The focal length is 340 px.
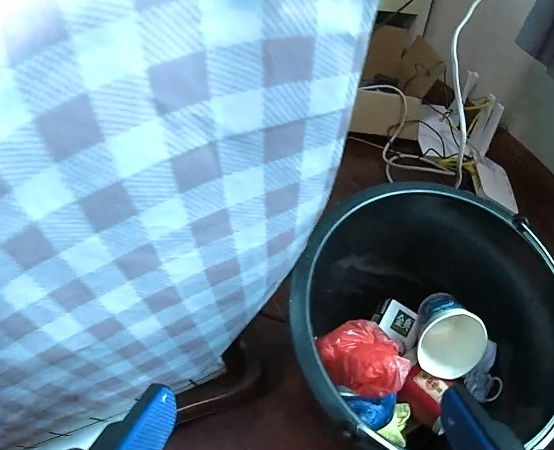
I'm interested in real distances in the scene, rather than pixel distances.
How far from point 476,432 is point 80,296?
0.136 metres

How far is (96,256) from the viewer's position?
9.6cm

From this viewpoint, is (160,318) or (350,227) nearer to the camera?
(160,318)

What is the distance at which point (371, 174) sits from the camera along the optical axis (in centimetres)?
63.9

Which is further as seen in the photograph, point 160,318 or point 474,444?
point 160,318

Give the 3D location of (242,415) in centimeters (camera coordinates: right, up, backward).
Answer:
(-4.6, -23.0, -36.3)

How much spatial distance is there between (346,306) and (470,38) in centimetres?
78.8

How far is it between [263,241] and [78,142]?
85 millimetres

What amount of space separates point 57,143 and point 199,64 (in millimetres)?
37

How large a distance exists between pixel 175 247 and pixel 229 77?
6.1cm

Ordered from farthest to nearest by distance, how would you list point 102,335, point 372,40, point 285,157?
point 372,40 → point 102,335 → point 285,157

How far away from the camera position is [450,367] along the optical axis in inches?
10.75

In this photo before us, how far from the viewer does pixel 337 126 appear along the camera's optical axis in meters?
0.107

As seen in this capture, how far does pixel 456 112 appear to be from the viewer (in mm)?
757

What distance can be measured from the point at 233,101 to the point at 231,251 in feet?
0.213

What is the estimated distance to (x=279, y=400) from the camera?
0.375 m

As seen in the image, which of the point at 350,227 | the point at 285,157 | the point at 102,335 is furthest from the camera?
the point at 350,227

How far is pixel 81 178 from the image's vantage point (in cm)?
7.5

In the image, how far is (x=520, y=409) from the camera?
20.0 cm

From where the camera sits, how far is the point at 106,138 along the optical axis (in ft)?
0.236

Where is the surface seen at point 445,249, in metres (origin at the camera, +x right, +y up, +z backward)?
(0.166, -0.019, -0.304)

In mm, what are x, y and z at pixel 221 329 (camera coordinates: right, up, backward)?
(-32, -59, -184)
